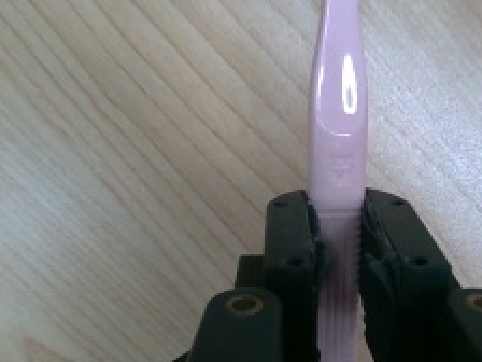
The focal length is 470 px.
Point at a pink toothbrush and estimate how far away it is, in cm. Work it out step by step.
Position in the image: (336, 184)
Edge pixels: (312, 202), (362, 203)
Apparent span = √((362 - 312)² + (203 - 202)²) = 50 px
Actual span ≈ 1.0 cm
Distance from the camera = focal length × actual span / apparent span = 470 × 1.0 / 50 = 9.4 cm
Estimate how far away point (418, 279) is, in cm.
7.5
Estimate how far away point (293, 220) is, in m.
0.091
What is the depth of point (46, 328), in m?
0.152
